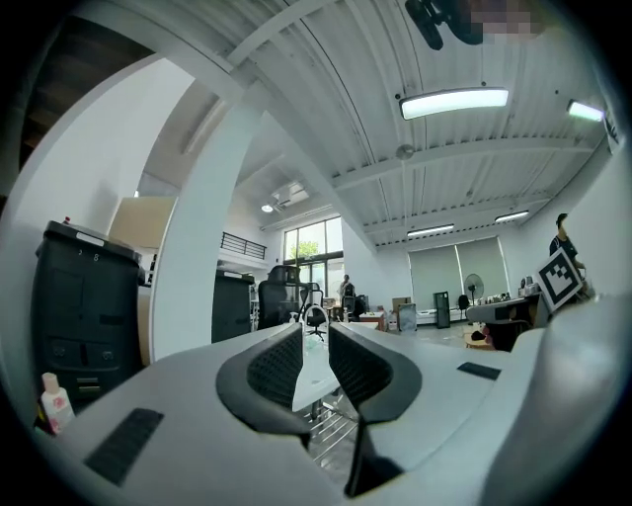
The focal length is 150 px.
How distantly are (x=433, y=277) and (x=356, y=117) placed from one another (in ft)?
17.28

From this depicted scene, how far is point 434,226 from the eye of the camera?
121.32 inches

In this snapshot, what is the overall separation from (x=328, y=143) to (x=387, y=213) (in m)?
2.17

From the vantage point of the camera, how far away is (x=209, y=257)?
523 mm

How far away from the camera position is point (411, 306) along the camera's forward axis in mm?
3959

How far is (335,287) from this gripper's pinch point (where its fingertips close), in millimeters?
6126

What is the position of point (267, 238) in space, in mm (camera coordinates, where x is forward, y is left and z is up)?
(7929, 2664, 755)

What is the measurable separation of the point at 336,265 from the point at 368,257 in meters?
1.44

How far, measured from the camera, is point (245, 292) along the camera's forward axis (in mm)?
1011

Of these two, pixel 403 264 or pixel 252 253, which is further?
pixel 252 253

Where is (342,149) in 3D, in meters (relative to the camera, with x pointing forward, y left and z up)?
(1.692, -0.338, 1.326)

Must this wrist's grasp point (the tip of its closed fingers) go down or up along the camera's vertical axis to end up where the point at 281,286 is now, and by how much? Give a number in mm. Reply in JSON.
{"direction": "down", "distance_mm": 247}

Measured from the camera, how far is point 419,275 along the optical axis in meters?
4.57

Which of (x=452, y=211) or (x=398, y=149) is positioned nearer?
(x=398, y=149)

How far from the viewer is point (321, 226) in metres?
7.03

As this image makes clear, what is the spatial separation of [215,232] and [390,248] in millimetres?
5576

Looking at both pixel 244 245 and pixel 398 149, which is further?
pixel 244 245

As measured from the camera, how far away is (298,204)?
7.08m

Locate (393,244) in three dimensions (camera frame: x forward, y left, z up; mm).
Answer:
(5131, -2849, 289)

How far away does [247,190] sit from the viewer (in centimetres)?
661.7

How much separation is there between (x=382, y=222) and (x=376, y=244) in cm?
195.5

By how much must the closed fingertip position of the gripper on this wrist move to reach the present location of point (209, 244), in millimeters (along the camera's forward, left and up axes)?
(419, 435, 85)

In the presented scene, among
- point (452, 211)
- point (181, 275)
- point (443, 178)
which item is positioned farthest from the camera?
point (452, 211)

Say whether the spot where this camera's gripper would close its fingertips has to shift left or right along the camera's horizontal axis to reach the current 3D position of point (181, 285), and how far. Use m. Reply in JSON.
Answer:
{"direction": "left", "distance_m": 0.476}

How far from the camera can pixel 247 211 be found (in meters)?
6.91

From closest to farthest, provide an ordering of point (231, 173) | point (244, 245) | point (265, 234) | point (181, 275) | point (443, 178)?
1. point (181, 275)
2. point (231, 173)
3. point (443, 178)
4. point (244, 245)
5. point (265, 234)

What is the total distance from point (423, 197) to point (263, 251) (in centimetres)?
715.5
